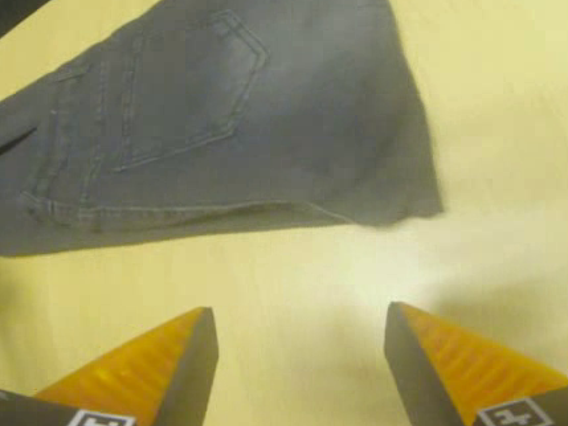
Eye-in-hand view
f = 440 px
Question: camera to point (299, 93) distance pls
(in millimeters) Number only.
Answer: 247

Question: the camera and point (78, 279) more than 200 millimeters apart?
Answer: Yes.

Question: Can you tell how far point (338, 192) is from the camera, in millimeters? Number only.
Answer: 228

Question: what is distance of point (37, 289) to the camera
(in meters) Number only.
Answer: 0.339

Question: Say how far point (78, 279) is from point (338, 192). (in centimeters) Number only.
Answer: 23.2

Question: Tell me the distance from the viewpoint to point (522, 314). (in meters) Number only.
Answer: 0.193

